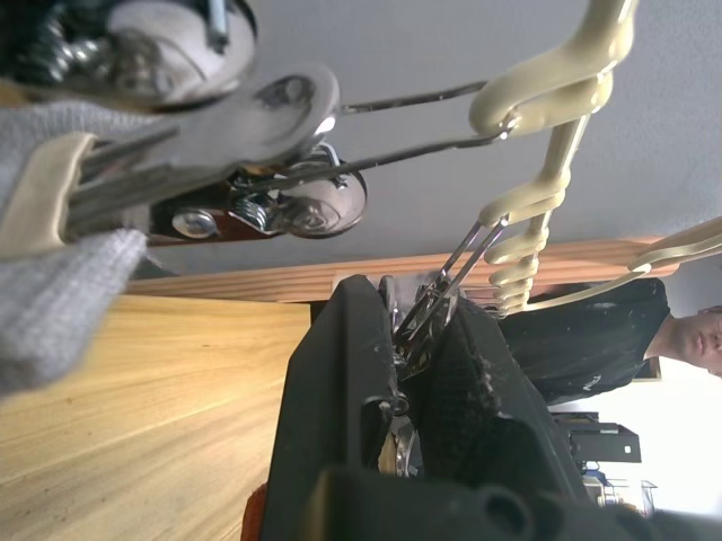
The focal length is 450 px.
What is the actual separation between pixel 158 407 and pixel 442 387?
0.301 meters

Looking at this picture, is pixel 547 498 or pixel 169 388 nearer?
pixel 547 498

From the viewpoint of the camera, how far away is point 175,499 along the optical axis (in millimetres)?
308

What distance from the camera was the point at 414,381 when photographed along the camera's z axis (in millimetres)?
82

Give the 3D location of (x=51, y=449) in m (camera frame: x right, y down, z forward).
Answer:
(-0.167, 0.099, 0.235)

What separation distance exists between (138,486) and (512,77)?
12.52 inches

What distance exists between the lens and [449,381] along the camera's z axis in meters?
0.073

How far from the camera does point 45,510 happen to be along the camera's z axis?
22.6cm

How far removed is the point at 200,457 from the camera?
1.137ft

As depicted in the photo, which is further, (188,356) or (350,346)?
(188,356)

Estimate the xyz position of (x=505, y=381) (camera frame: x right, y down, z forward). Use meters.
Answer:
(0.022, 0.017, 0.067)

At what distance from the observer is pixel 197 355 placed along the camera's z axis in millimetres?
373

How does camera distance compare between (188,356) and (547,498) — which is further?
(188,356)

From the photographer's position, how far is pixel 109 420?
0.898ft

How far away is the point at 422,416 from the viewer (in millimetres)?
80

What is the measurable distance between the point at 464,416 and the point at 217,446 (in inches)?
13.99
